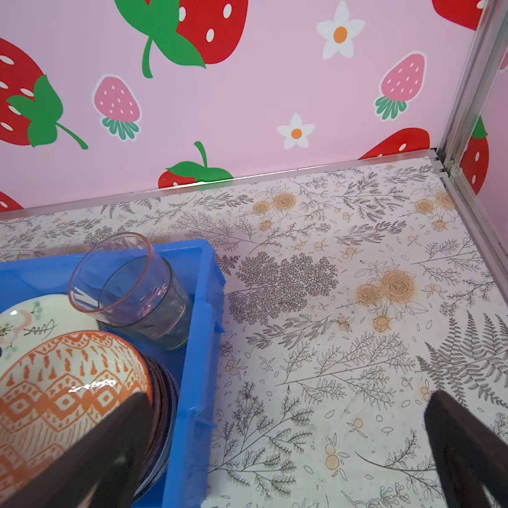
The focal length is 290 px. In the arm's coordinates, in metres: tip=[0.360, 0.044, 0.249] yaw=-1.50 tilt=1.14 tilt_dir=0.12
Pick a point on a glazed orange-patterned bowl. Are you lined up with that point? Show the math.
Glazed orange-patterned bowl: at (74, 378)
Going straight down, the gripper lands at: (313, 462)
Gap right in the image ≈ -0.203 m
Gap up in the image ≈ 0.054 m
Image right, in the arm's axes = (cos(yaw), sin(yaw)) = (cos(-1.50), sin(-1.50)) = (0.071, -0.997)
Image up, in the arm's axes = (-sin(yaw), cos(yaw)) = (0.997, 0.071)
Move = gap right * image right + gap up * image up = -0.203 * (0.071, -0.997) + 0.054 * (0.997, 0.071) = (0.039, 0.206) m
Goal = tip + move = (0.360, 0.044) + (0.039, 0.206) = (0.399, 0.250) m
Length of the move = sqrt(0.039^2 + 0.206^2) = 0.210 m
Lined up (within 0.02 m)? 0.210 >= 0.02, so no
